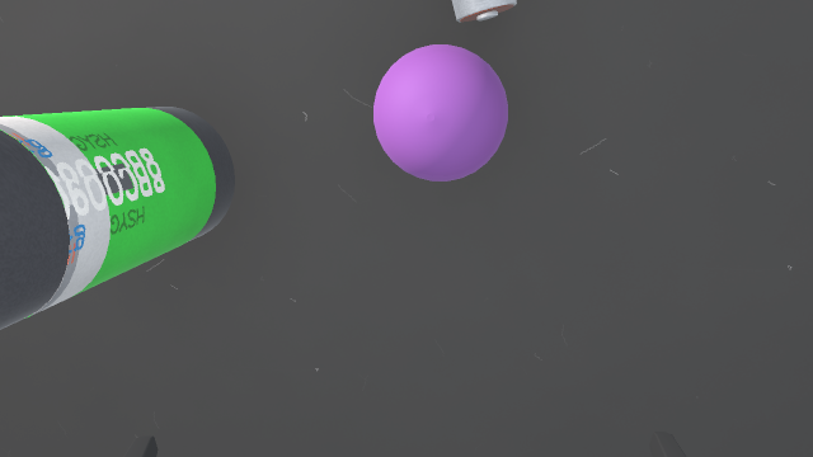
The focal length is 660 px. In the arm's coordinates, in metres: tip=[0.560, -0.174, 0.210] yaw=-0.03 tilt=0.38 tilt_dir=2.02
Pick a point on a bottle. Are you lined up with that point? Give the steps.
Bottle: at (100, 197)
Spot straight below the gripper: (465, 264)
Error right in the picture: about -0.082 m
Error up in the picture: about 0.034 m
Picture right, in the arm's axes = (cos(yaw), sin(yaw)) = (cos(-0.03), sin(-0.03)) = (1.000, -0.030)
Picture up, in the arm's axes = (-sin(yaw), cos(yaw)) = (0.030, 1.000)
Move = error right * picture right + error up * picture up = -0.082 * (1.000, -0.030) + 0.034 * (0.030, 1.000) = (-0.081, 0.036) m
Target = tip + move = (0.560, -0.174) + (-0.081, 0.036) = (0.479, -0.138) m
Distance to move = sqrt((-0.081)^2 + 0.036^2) = 0.089 m
Lined up (within 0.02 m)? 0.089 >= 0.02, so no
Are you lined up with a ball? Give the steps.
Ball: at (440, 112)
Spot straight below the gripper: (465, 264)
Error right in the picture: about -0.004 m
Error up in the picture: about 0.053 m
Picture right, in the arm's axes = (cos(yaw), sin(yaw)) = (cos(-0.03), sin(-0.03)) = (1.000, -0.030)
Picture up, in the arm's axes = (-sin(yaw), cos(yaw)) = (0.030, 1.000)
Move = error right * picture right + error up * picture up = -0.004 * (1.000, -0.030) + 0.053 * (0.030, 1.000) = (-0.002, 0.053) m
Target = tip + move = (0.560, -0.174) + (-0.002, 0.053) = (0.558, -0.121) m
Distance to move = sqrt((-0.002)^2 + 0.053^2) = 0.053 m
Lined up (within 0.02 m)? 0.053 >= 0.02, so no
